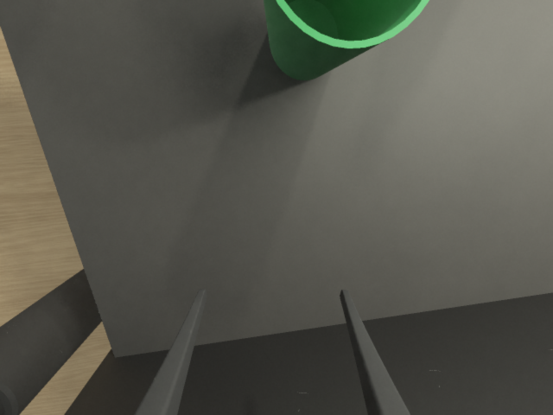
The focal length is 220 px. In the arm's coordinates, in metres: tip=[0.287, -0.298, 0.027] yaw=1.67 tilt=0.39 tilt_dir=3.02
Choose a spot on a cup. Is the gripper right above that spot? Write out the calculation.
Cup: at (334, 22)
Spot straight below the gripper: (263, 221)
Offset right in the picture ≈ 0.060 m
Offset up in the picture ≈ 0.175 m
Picture right, in the arm's axes = (cos(yaw), sin(yaw)) = (cos(1.67), sin(1.67)) = (-0.099, 0.995)
Picture up, in the arm's axes = (-sin(yaw), cos(yaw)) = (-0.995, -0.099)
Move = offset right * picture right + offset up * picture up = 0.060 * (-0.099, 0.995) + 0.175 * (-0.995, -0.099) = (-0.180, 0.042) m
Goal = tip + move = (0.287, -0.298) + (-0.180, 0.042) = (0.107, -0.256) m
Distance to move = sqrt((-0.180)^2 + 0.042^2) = 0.185 m
Lined up (within 0.02 m)? 0.185 >= 0.02, so no
